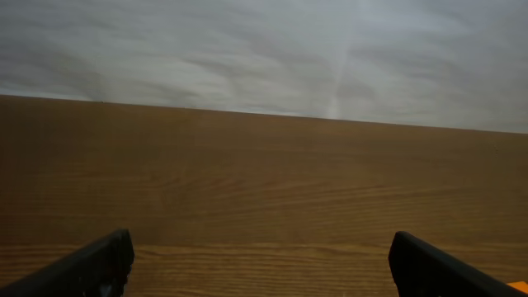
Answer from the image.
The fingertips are 0.173 m off the table.
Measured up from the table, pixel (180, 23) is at 0.182 m.
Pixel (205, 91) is 0.044 m above the table.
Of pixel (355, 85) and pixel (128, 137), pixel (355, 85) is higher.
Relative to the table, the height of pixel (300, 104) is 0.033 m.
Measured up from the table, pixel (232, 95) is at 0.039 m.
